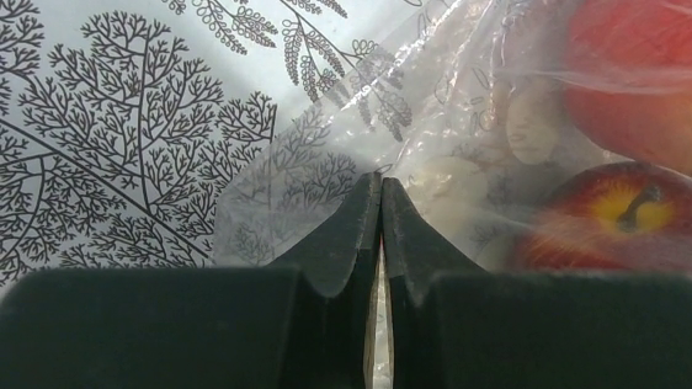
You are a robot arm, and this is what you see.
The side of the gripper that the orange-red fruit seen at (677, 57) is on is the right.
Measured along the approach axis, the fingertips are short of the orange-red fruit seen at (677, 57) by 1.6 cm.
